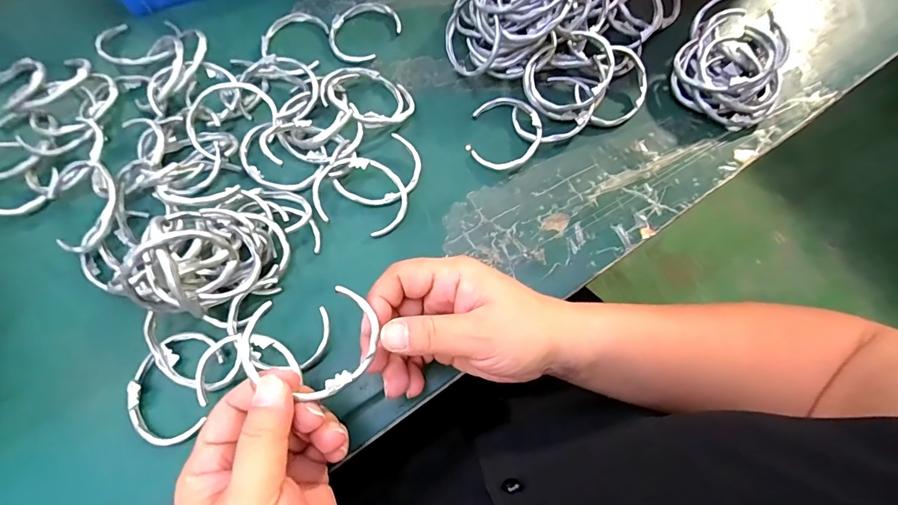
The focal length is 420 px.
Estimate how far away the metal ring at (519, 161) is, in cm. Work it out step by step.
Endpoints: (465, 146), (538, 146)
True size ≈ 5.8 cm
Apparent size = 538 − 465 = 73 px
Depth = focal length × true size ÷ apparent size = 420 × 5.8 ÷ 73 = 33.4 cm
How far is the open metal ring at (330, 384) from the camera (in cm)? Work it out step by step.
Endpoints: (237, 343), (377, 343)
True size ≈ 7.3 cm
Apparent size = 377 − 237 = 140 px
Depth = focal length × true size ÷ apparent size = 420 × 7.3 ÷ 140 = 21.9 cm
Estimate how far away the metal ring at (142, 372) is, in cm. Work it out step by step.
Endpoints: (163, 342), (185, 441)
True size ≈ 6.4 cm
Apparent size = √((185 − 163)² + (441 − 342)²) = 101 px
Depth = focal length × true size ÷ apparent size = 420 × 6.4 ÷ 101 = 26.6 cm
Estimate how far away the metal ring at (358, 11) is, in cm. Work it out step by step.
Endpoints: (328, 32), (400, 32)
True size ≈ 6.4 cm
Apparent size = 400 − 328 = 72 px
Depth = focal length × true size ÷ apparent size = 420 × 6.4 ÷ 72 = 37.3 cm
